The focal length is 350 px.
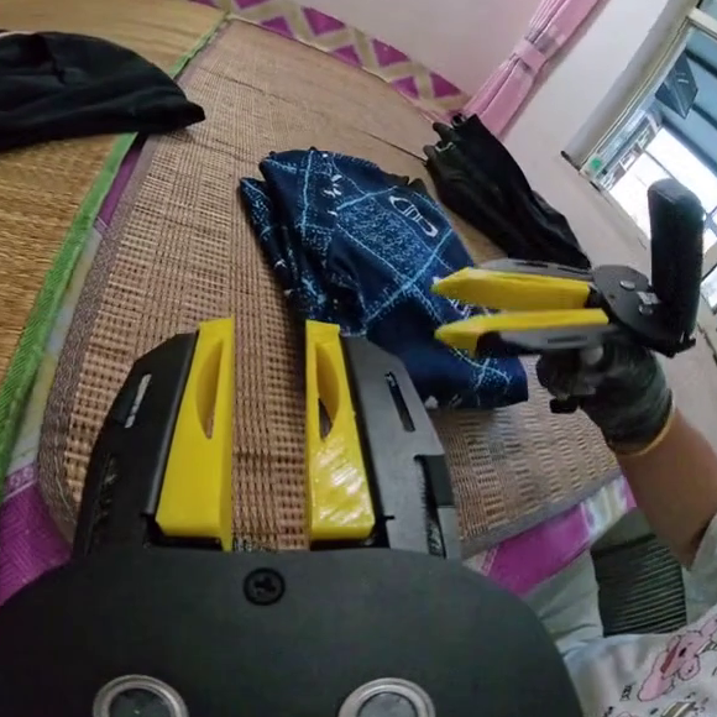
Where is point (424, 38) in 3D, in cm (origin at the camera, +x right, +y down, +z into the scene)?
(51.0, -181.4, 151.1)

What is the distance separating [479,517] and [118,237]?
0.419 m

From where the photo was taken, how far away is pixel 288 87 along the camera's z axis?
71.5 centimetres

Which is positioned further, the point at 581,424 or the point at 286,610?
the point at 581,424

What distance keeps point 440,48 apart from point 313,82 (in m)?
1.379

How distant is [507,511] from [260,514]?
0.882ft

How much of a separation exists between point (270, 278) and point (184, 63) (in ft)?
1.994

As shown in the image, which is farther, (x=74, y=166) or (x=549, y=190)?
(x=549, y=190)

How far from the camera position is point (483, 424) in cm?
39.3

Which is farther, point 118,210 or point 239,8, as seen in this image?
point 239,8

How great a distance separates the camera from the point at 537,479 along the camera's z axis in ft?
1.325

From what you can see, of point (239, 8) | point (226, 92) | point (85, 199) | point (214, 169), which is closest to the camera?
point (85, 199)

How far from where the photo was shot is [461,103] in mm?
1898

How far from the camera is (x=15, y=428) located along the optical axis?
136mm

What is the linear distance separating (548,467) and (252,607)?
48.2cm

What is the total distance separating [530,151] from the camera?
1667 millimetres

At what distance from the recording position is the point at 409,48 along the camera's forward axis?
5.109 ft

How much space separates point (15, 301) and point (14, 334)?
0.028 metres

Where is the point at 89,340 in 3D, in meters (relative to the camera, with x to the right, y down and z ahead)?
(-0.177, -0.008, 0.186)

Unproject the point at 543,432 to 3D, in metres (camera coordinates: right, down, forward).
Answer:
(0.264, 0.105, 0.465)

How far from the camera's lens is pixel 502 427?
0.412m

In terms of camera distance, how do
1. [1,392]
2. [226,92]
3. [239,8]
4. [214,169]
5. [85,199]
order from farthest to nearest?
1. [239,8]
2. [226,92]
3. [214,169]
4. [85,199]
5. [1,392]

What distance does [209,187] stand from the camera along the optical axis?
1.105 ft
